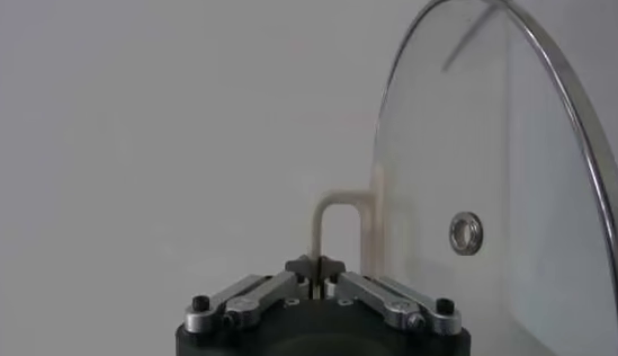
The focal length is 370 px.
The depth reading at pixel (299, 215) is five hundred forty-five millimetres.
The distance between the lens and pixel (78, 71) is five hundred sixty millimetres.
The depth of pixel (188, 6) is five hundred fifty-four millimetres.
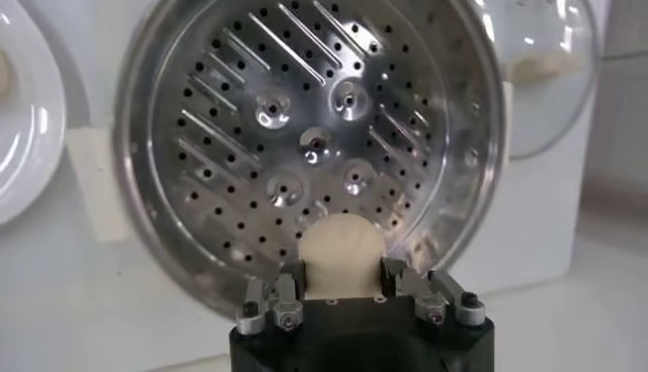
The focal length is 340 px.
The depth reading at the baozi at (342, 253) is two hundred twenty-three millimetres.
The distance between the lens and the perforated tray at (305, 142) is three hundred thirteen millimetres.
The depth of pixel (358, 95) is three hundred fifteen millimetres.
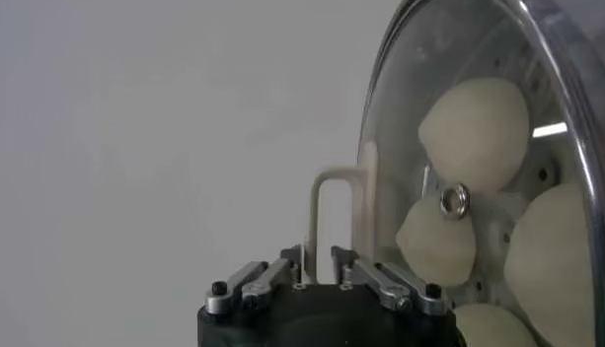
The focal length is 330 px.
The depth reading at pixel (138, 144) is five hundred twelve millimetres.
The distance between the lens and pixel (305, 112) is five hundred thirty-five millimetres.
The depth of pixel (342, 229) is five hundred eleven millimetres.
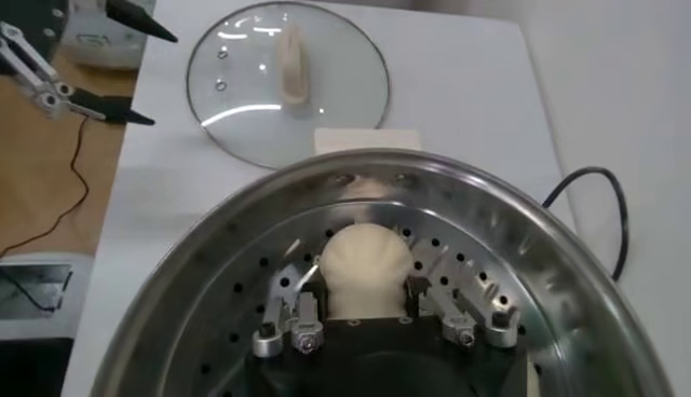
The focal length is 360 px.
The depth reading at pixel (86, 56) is one thousand two hundred eighty-five millimetres.
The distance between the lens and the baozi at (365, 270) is two hundred twenty-three millimetres.
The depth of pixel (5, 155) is one thousand one hundred eighty-five millimetres.
